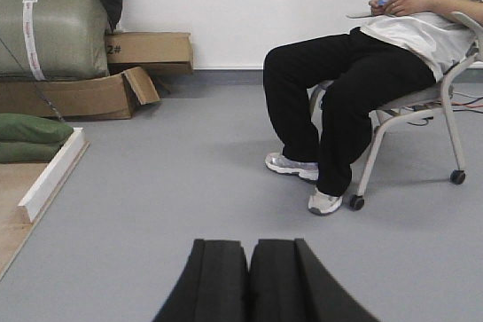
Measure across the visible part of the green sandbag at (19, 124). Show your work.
True size: about 12.1 cm
Edges: (19, 113), (19, 140)
Size in pixels = 140 - 113 = 27 px
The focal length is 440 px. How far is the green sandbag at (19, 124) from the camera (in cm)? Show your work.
Depth = focal length * true size / size in pixels = 440 * 12.1 / 27 = 197.2 cm
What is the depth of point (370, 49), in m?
1.54
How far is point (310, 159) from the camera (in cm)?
186.1
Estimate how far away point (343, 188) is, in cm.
163.5
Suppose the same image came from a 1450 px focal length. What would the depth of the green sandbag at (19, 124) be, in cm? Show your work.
Depth = focal length * true size / size in pixels = 1450 * 12.1 / 27 = 649.8 cm
